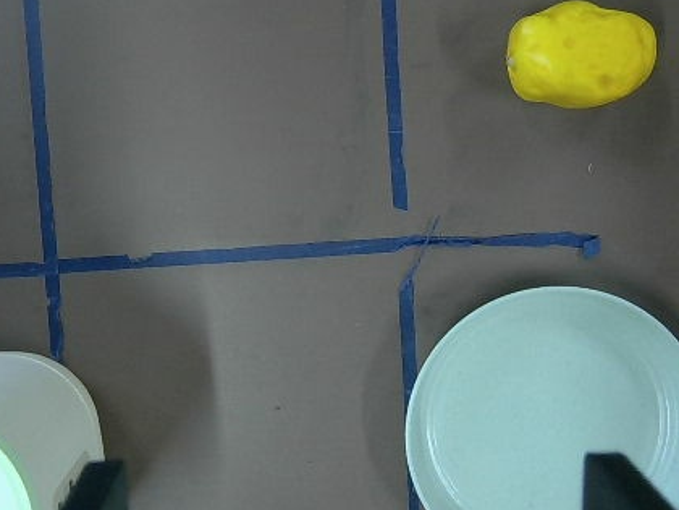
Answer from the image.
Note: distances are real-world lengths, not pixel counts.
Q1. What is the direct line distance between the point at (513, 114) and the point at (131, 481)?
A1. around 36.9cm

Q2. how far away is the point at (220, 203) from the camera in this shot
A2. around 51.0cm

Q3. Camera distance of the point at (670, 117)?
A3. around 50.7cm

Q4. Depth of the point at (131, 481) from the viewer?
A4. around 53.6cm

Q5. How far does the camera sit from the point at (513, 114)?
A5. around 50.5cm

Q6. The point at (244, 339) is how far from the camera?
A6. around 52.3cm

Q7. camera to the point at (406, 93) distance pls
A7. around 50.1cm

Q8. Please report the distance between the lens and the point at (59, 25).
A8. around 49.0cm

